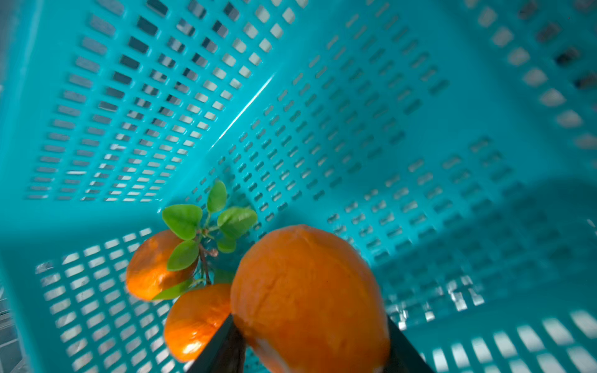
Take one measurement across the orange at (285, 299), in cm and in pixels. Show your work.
Actual size ≈ 5.3 cm
Endpoints: (230, 299), (382, 299)
Size in pixels = 382 - 230 = 152 px
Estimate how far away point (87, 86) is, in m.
0.125
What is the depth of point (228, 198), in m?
0.201
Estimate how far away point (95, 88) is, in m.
0.126
